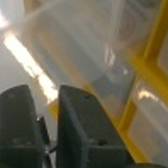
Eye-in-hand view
Query: What distance separates the point at (89, 49) from the camera? Give it in m. Return JSON.
Result: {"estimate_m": 0.184}
Query: From the point at (14, 112), how far is the point at (89, 49)? Give it in m. Return JSON.
Result: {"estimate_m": 0.097}
Query: How far into the scene is the point at (111, 109), counting from the camera? Give it in m. Return JSON.
Result: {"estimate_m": 0.299}
Query: depth from camera for the point at (14, 112)
Give it in m. Return JSON.
Result: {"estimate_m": 0.093}
Query: How far off is the point at (133, 111) from whoever took this picture? Give it in m. Return JSON.
Result: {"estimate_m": 0.263}
